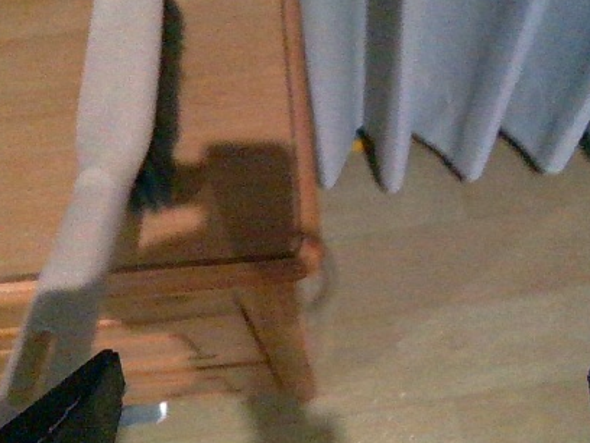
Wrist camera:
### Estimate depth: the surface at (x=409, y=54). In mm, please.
Approx. 600 millimeters

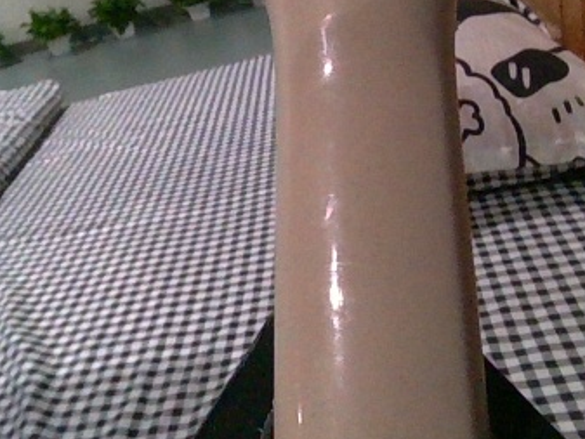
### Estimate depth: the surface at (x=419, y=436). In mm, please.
Approx. 70 millimeters

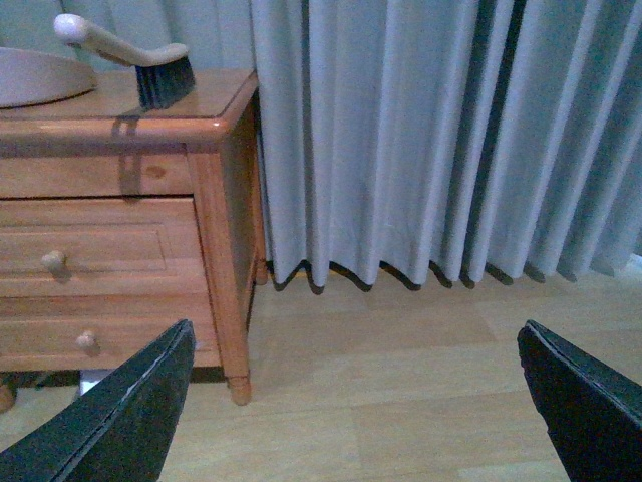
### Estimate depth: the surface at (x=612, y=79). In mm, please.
Approx. 717 millimeters

